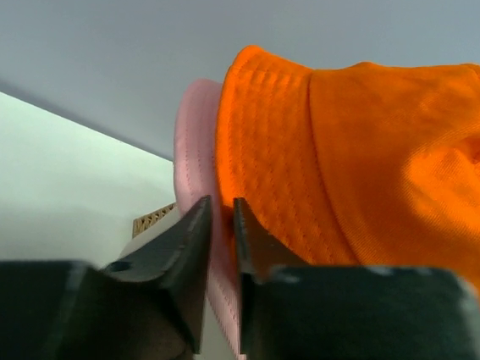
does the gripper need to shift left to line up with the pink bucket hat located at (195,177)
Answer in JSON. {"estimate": true}
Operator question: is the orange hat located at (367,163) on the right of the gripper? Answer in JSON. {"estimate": true}
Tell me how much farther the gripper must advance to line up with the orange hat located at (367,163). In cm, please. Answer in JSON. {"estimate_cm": 0.7}
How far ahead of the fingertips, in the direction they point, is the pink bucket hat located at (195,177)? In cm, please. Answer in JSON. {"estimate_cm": 0.7}
